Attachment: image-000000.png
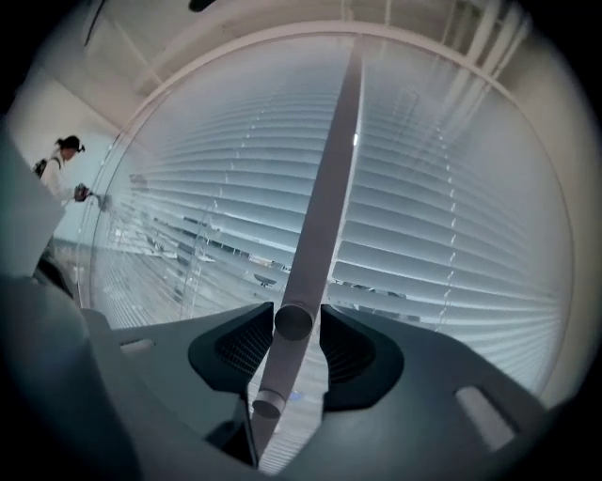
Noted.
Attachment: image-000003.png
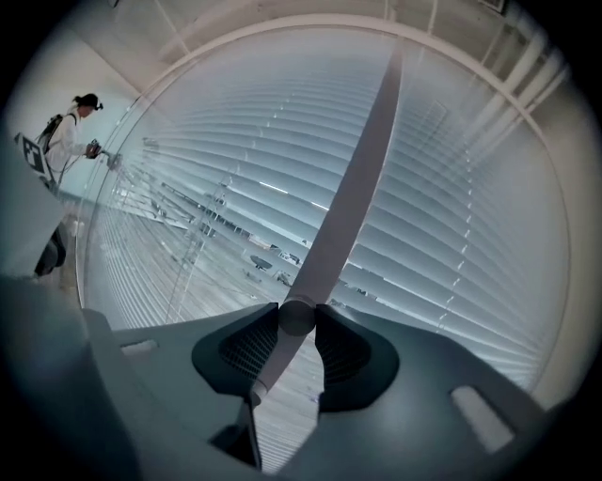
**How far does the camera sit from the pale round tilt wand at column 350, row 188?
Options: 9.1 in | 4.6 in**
4.6 in

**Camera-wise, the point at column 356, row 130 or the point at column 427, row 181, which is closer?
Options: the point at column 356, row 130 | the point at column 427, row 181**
the point at column 427, row 181

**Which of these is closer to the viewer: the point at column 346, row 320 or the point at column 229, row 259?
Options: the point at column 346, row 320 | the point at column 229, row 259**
the point at column 346, row 320

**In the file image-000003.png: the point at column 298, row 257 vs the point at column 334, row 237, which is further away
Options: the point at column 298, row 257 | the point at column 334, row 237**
the point at column 298, row 257

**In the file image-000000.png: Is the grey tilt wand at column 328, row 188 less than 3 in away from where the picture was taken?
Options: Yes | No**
No

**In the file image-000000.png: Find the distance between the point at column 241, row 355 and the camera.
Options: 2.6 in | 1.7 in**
2.6 in

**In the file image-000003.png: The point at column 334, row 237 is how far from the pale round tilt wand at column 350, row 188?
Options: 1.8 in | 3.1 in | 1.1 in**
1.8 in

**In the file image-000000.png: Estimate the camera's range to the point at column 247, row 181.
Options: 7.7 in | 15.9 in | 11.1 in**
7.7 in

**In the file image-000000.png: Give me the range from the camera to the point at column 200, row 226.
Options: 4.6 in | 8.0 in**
8.0 in

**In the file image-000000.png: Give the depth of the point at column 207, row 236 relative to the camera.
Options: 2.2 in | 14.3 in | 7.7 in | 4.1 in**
7.7 in

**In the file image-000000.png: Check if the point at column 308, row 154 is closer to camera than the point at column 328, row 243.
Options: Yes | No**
No

